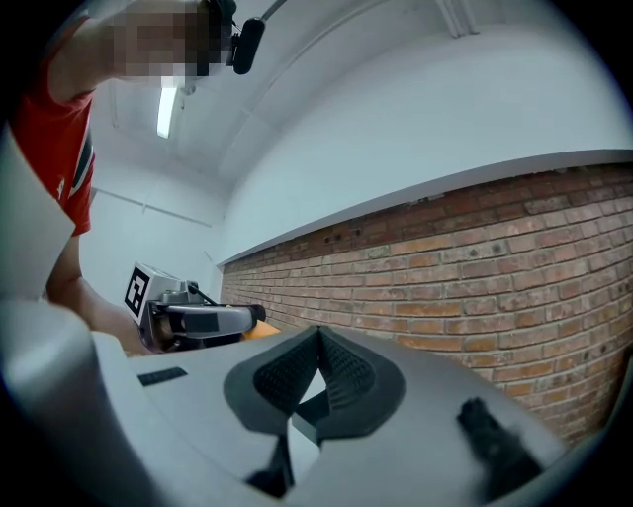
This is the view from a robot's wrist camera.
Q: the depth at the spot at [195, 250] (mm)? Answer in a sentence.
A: From the viewpoint of this photo, the spot at [195, 250] is 2170 mm away.
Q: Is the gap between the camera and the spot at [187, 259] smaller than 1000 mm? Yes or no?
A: no
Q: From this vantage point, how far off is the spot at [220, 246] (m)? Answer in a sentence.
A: The spot at [220, 246] has a depth from the camera of 2.275 m.
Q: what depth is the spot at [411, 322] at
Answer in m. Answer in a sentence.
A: The depth of the spot at [411, 322] is 0.466 m.
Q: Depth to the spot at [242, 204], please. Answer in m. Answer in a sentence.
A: In camera coordinates, the spot at [242, 204] has a depth of 1.820 m.
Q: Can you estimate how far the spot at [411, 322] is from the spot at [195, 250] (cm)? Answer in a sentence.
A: Measured point to point, the spot at [195, 250] and the spot at [411, 322] are 301.0 cm apart.
